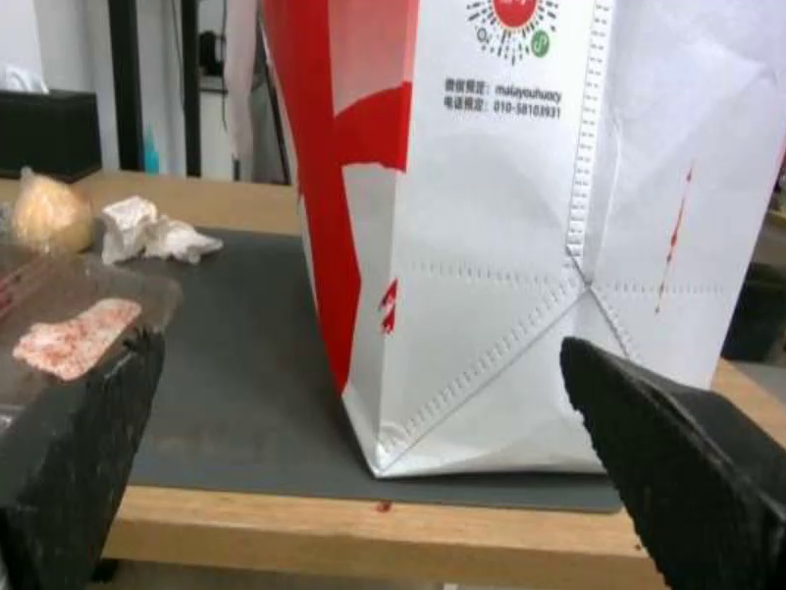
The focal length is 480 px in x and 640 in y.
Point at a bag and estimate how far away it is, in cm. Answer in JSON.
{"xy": [531, 170], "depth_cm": 25.3}
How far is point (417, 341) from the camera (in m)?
0.280
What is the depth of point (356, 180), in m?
0.270
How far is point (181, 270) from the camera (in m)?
0.505
